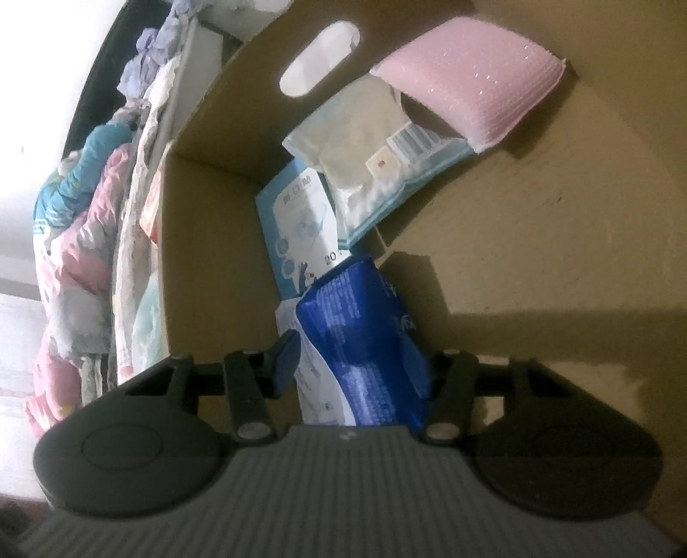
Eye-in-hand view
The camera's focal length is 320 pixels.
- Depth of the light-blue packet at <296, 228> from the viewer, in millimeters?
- 228 mm
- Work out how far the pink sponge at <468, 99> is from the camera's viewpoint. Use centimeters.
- 14.6 cm
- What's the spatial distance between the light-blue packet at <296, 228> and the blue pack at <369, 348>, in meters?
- 0.125 m
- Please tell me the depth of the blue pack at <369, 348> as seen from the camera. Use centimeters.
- 13.0 cm
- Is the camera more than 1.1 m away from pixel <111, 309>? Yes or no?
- No
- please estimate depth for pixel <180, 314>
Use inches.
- 6.3 in
